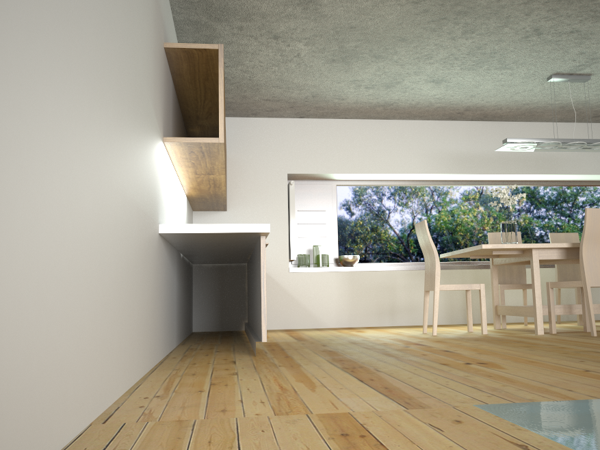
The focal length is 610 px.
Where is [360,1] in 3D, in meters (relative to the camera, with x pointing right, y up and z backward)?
(0.44, 1.60, -4.32)

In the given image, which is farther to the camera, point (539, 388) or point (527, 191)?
point (527, 191)

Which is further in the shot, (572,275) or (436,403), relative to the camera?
(572,275)

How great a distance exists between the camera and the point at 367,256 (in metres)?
7.48

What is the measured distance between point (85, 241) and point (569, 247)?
4.34 m

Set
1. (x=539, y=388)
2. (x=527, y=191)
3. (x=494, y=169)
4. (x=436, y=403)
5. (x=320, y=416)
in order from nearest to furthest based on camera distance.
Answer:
(x=320, y=416)
(x=436, y=403)
(x=539, y=388)
(x=494, y=169)
(x=527, y=191)

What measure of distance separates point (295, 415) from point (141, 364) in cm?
123

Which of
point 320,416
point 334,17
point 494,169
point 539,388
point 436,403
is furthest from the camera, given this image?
point 494,169

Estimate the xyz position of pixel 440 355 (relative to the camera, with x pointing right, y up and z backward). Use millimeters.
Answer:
(816, -762, -3518)

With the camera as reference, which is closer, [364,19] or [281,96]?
[364,19]

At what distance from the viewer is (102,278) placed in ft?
6.52

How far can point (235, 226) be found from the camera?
3.62 m

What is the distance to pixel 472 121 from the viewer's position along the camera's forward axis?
739 centimetres

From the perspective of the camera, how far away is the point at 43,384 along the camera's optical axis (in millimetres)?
1360

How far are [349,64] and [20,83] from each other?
4.56 m

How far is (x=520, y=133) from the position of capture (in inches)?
293

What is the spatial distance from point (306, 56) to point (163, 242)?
2349 mm

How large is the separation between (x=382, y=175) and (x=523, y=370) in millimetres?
4651

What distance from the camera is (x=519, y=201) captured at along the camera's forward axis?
7.79m

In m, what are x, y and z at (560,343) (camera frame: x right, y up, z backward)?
(1.79, -0.82, -4.15)

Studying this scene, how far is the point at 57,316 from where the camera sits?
148 cm

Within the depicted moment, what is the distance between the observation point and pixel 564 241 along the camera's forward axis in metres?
6.83

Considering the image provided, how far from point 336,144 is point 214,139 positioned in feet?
11.3
